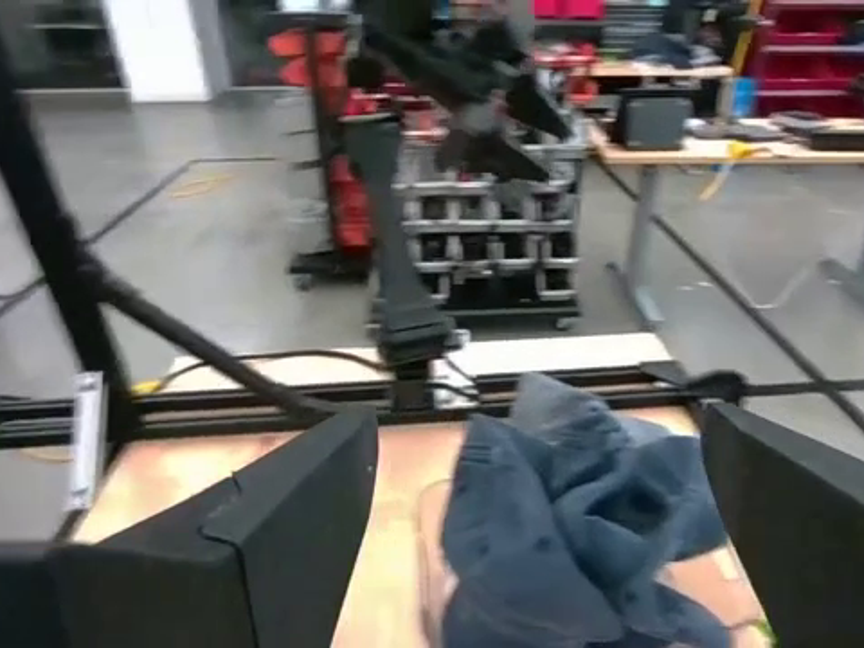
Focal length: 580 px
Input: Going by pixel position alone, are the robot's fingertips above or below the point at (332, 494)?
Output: above
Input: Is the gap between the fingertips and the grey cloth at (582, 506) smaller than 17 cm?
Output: no
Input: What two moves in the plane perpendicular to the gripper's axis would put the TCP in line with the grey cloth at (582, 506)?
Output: right 5.6 cm, down 18.8 cm
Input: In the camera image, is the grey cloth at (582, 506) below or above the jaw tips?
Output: below
